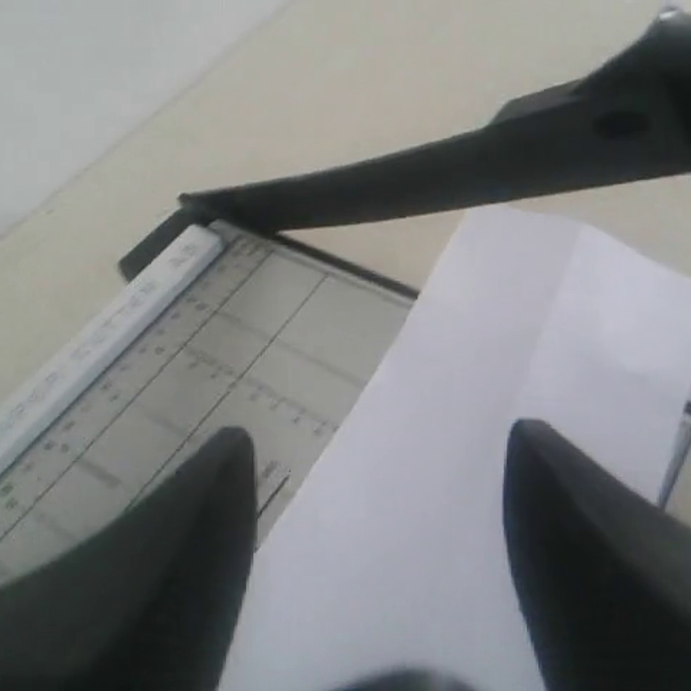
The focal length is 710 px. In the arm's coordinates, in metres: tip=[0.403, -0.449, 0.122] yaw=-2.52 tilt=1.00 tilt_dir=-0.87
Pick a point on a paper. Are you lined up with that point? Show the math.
Paper: pixel (542, 317)
Where the gripper would land, going straight down: (430, 647)
Error right in the image ≈ 0.047 m
Error up in the image ≈ 0.116 m
Image right, in the arm's axes = (cos(yaw), sin(yaw)) = (cos(-2.52), sin(-2.52)) = (-0.813, -0.582)
Image up, in the arm's axes = (-sin(yaw), cos(yaw)) = (0.582, -0.813)
Move = error right × image right + error up × image up = 0.047 × (-0.813, -0.582) + 0.116 × (0.582, -0.813) = (0.029, -0.122) m
Target = tip + move = (0.403, -0.449) + (0.029, -0.122) = (0.432, -0.571) m
Length of the move = √(0.029² + (-0.122)²) = 0.125 m
Lined up (within 0.02 m)? 0.125 ≥ 0.02, so no
